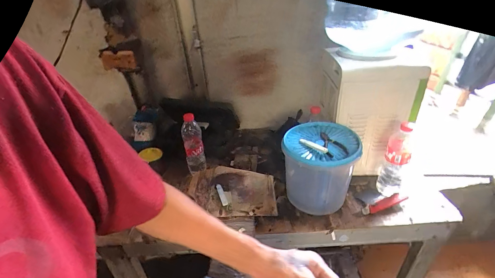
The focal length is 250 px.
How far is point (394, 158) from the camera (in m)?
0.66
